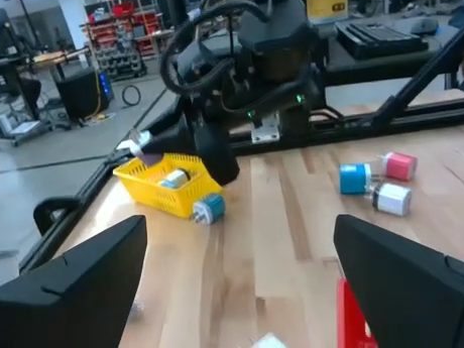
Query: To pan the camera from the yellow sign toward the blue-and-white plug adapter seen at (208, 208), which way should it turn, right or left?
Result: left
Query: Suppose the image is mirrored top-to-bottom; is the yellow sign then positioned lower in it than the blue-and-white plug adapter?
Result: yes
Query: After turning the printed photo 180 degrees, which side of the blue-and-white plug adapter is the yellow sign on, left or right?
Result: left
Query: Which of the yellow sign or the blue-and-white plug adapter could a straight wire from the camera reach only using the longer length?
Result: the yellow sign
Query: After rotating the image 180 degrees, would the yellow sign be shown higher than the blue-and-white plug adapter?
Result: no
